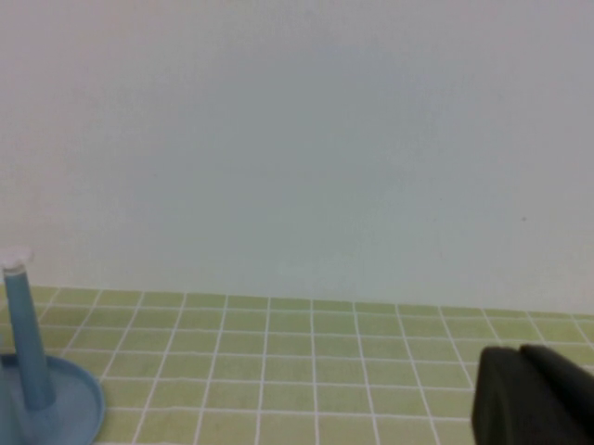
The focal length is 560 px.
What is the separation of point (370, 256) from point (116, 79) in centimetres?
31.0

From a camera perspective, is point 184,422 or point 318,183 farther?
point 318,183

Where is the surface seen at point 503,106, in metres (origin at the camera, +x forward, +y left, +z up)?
(0.527, -0.199, 0.116)

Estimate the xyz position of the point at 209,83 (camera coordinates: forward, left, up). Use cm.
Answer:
(52.4, 7.5, 13.6)

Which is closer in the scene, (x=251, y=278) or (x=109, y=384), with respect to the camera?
(x=109, y=384)

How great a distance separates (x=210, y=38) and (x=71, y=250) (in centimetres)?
27.6

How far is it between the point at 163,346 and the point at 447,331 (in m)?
0.290

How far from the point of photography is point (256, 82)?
52.2 cm

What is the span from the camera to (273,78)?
521 mm

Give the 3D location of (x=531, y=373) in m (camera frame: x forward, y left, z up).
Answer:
(0.099, -0.042, -0.025)

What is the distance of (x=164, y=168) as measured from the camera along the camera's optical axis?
564 millimetres

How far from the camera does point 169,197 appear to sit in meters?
0.579

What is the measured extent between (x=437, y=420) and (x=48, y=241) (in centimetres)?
43.1

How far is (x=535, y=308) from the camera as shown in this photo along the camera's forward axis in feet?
2.055

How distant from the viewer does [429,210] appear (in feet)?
1.894

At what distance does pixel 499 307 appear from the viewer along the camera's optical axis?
0.627 m

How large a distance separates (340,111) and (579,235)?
282mm

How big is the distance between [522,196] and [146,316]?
40.5cm

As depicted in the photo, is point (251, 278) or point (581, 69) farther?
point (251, 278)

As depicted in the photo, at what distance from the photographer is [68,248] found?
0.610 metres

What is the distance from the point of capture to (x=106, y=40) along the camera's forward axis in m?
0.510
